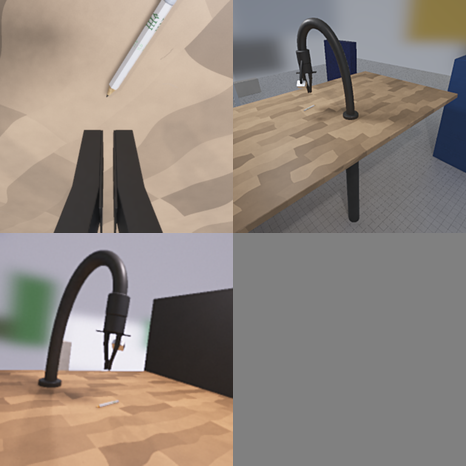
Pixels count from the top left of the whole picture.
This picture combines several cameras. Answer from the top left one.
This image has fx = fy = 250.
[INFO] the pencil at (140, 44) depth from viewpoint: 7.4in.
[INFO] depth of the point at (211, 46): 7.8in.
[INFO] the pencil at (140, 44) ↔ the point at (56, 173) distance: 8.2in.
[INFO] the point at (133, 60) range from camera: 7.7in.
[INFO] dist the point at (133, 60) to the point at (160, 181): 7.5in.
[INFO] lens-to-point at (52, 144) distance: 11.0in.
